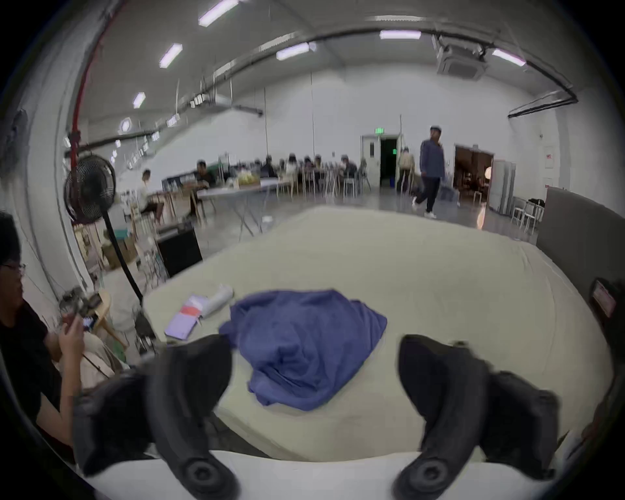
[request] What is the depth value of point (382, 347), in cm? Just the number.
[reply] 35.5
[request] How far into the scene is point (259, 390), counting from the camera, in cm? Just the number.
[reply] 24.7
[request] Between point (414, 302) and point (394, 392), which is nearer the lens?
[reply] point (394, 392)
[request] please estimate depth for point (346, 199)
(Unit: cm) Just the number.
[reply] 450.6
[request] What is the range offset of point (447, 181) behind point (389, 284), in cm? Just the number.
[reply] 445.2
